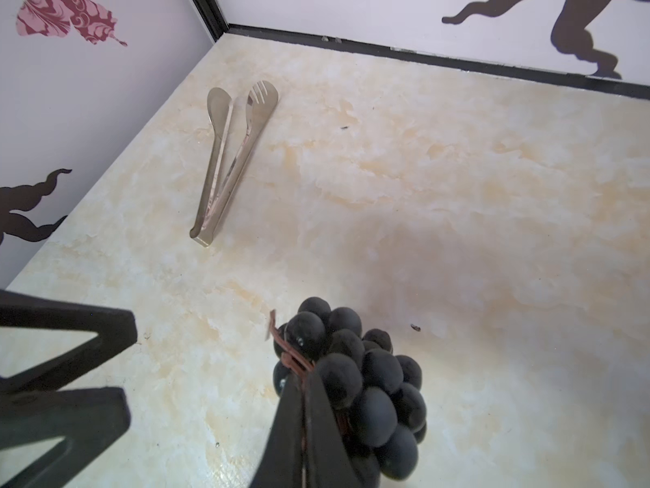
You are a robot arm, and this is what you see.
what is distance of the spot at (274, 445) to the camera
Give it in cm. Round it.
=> 7
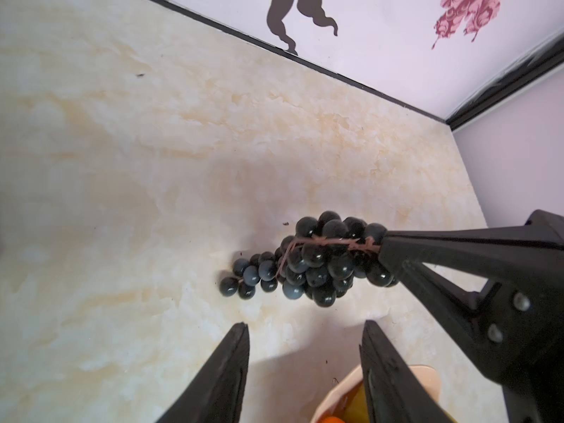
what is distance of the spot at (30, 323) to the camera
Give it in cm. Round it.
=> 20
